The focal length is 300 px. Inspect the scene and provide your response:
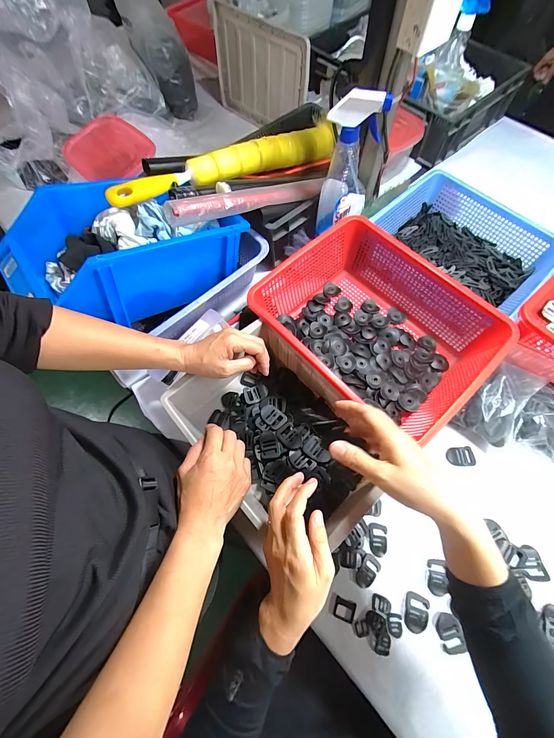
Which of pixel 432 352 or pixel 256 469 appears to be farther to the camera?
pixel 432 352

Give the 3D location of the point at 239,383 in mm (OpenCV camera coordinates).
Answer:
(-65, 25, 535)

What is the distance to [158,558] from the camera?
303mm

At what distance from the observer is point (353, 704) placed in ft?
1.400

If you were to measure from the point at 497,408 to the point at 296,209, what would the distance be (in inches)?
18.97

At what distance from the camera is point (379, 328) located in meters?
0.568

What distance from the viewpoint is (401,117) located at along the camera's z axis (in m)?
0.673

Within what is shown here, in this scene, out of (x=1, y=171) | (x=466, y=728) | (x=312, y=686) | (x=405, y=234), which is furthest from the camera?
(x=1, y=171)

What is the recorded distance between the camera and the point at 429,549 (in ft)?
1.405

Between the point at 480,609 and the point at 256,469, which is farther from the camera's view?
the point at 256,469

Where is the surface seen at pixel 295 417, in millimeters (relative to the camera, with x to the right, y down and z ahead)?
(31, 79, 491)

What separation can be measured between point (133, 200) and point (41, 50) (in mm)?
593

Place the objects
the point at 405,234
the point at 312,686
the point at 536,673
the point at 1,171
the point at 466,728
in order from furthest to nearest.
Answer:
the point at 1,171
the point at 405,234
the point at 312,686
the point at 466,728
the point at 536,673

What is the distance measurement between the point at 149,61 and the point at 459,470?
115.3cm

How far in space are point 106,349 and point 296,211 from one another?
410 millimetres

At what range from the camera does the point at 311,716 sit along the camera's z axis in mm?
423

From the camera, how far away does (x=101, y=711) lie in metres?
0.221

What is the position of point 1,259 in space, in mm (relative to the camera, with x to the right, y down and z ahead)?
(-430, -172, 477)

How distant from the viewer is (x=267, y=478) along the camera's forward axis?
452mm

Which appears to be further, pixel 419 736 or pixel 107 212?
pixel 107 212

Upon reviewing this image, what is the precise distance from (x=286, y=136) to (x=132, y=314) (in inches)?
19.13

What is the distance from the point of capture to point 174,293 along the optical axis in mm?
524

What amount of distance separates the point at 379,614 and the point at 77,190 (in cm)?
76.6
